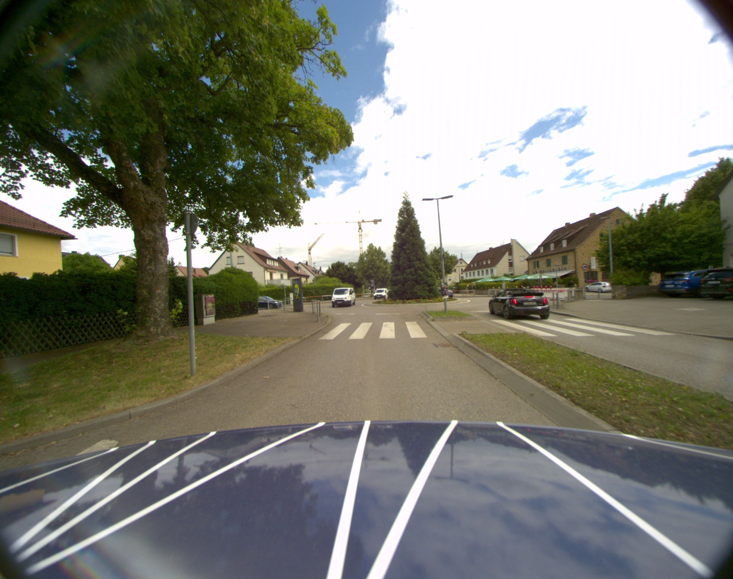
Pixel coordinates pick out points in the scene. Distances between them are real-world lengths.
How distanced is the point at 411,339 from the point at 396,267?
20.4m

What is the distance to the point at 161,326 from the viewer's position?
671cm

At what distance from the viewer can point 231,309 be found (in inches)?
588

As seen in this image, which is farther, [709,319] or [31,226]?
[31,226]

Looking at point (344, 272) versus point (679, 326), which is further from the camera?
point (344, 272)

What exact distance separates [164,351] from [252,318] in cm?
983

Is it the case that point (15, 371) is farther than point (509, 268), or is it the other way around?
point (509, 268)

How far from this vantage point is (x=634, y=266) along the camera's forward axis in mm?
18365

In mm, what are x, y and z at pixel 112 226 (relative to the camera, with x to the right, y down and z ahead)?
(-10375, -2676, 10459)

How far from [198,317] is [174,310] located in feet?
18.6

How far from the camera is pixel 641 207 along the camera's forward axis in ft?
62.3

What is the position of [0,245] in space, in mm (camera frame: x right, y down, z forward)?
(-23378, -2983, 16370)

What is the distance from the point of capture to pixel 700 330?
7781mm

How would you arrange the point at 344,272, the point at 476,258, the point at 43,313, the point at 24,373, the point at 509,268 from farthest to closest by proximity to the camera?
the point at 476,258 → the point at 509,268 → the point at 344,272 → the point at 43,313 → the point at 24,373

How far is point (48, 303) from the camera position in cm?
708

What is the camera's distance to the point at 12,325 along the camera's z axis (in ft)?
20.7

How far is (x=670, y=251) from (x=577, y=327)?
14517 mm

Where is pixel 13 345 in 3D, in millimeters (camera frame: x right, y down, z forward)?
(-8699, 1305, 6308)

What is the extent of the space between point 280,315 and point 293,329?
23.6ft

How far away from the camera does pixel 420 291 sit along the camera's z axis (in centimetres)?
2659

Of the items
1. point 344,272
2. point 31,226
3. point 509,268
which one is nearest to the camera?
point 31,226

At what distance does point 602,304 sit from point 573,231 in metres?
37.1

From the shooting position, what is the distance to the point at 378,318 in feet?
47.6
